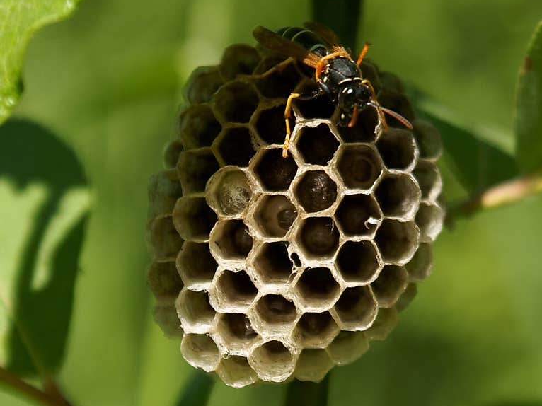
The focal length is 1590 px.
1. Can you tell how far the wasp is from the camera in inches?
7.2
